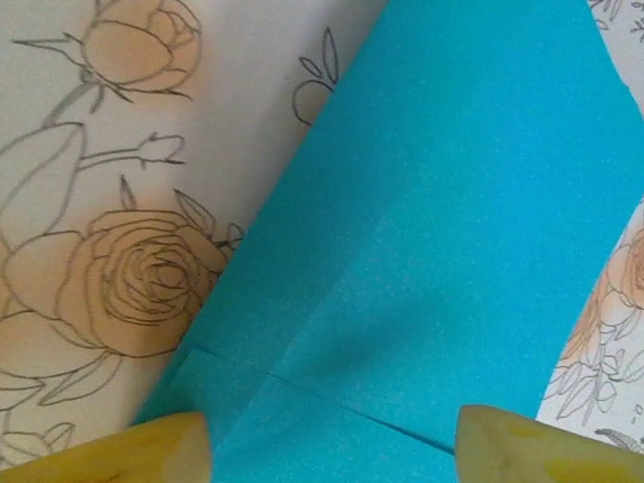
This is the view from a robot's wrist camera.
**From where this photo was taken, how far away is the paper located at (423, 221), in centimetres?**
10.7

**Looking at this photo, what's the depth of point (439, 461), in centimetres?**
12.0

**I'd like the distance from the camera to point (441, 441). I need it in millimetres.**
120

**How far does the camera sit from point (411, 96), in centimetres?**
10.1

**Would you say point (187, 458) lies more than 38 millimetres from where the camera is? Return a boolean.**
true

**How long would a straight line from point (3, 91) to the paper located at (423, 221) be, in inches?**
3.1

